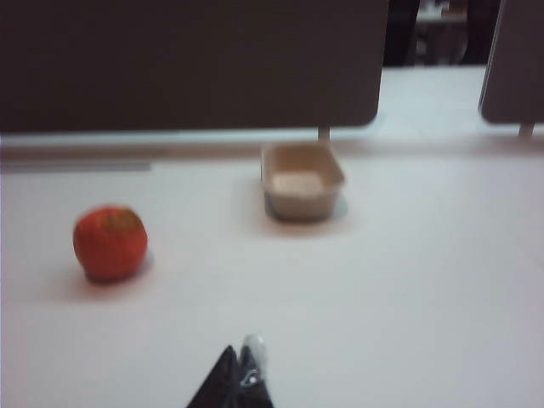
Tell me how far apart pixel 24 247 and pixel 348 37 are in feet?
1.926

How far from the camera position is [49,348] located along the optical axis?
13.29 inches

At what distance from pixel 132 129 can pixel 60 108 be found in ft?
0.448

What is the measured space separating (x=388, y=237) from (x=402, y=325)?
14.2 centimetres

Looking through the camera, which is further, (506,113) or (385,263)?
(506,113)

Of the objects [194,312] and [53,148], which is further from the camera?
[53,148]

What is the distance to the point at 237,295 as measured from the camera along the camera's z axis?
15.35 inches

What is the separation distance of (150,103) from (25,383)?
21.68 inches

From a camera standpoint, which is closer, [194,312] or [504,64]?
[194,312]

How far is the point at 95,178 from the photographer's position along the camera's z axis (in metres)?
0.652

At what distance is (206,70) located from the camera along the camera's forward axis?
70.7 cm

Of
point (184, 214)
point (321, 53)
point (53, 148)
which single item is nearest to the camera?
point (184, 214)

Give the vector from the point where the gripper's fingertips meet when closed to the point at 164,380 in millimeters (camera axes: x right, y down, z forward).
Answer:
(-80, 103, 212)

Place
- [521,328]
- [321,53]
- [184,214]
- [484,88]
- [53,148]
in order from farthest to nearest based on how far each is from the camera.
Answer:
[53,148]
[484,88]
[321,53]
[184,214]
[521,328]

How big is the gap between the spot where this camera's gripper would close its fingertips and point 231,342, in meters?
0.259

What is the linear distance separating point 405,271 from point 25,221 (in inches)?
19.70

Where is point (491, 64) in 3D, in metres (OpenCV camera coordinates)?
(0.388, -0.251, 0.702)

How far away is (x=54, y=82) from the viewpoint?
72.5cm

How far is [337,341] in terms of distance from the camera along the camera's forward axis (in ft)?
1.103

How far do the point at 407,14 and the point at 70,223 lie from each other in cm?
158.6

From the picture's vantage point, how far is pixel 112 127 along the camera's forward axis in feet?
2.527

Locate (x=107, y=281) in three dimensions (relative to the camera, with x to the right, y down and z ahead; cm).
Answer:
(-18.1, 8.5, 41.6)

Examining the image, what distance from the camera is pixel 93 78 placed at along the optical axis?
2.360ft

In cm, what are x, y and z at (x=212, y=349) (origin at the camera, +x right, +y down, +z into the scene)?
(-5.5, 12.6, 33.2)

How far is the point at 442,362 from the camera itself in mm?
315

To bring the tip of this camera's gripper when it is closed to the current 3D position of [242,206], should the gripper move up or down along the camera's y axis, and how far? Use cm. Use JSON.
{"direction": "up", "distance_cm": 3.2}

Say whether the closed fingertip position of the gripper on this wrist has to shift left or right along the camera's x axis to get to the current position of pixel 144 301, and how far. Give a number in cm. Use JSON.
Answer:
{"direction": "left", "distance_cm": 12.4}
